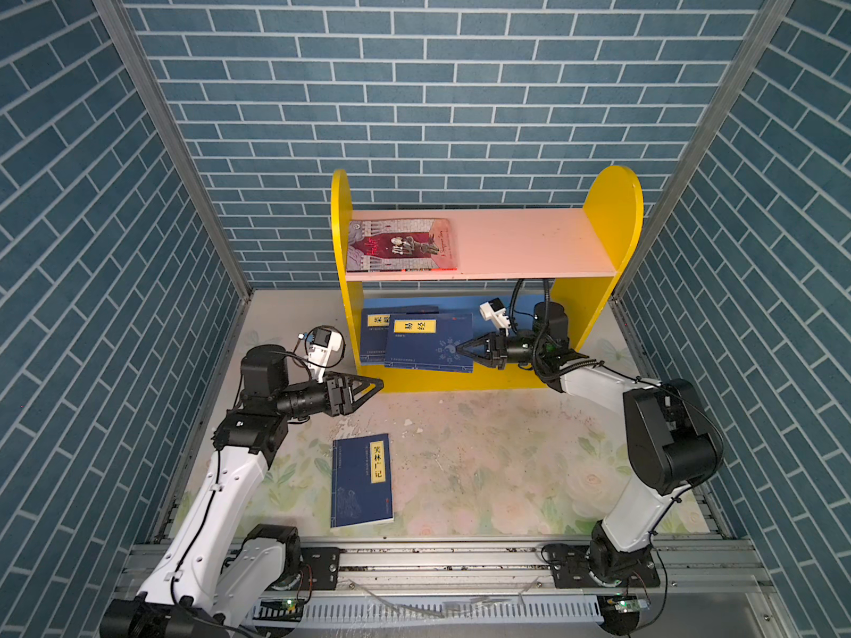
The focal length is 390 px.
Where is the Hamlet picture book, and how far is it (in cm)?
(386, 245), 73.8 cm
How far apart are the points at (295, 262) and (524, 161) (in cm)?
71.0
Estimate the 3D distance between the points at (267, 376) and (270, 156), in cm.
63.7
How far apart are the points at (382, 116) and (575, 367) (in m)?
0.678
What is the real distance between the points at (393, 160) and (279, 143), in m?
0.272
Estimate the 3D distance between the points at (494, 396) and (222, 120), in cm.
91.9
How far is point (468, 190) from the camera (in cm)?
102.2
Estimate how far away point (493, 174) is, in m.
0.989
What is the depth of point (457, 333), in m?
0.861
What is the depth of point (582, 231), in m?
0.785
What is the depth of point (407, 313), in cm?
94.8
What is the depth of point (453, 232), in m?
0.777
